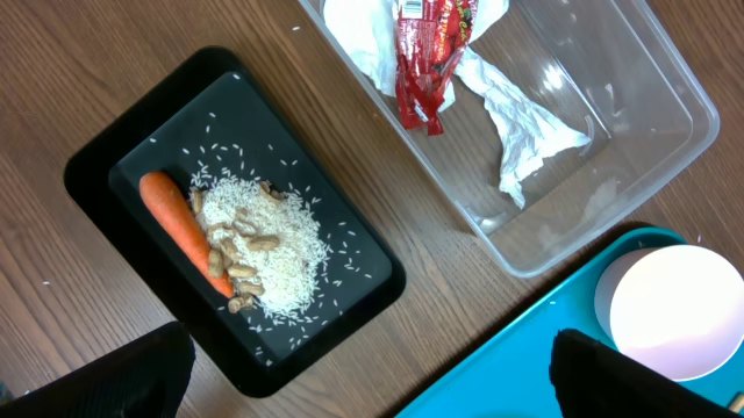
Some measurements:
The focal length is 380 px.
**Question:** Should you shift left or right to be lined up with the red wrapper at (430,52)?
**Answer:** right

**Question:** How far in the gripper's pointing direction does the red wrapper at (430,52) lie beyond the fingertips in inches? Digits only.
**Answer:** 10.8

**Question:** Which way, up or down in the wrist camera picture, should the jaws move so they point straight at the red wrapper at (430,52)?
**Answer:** up

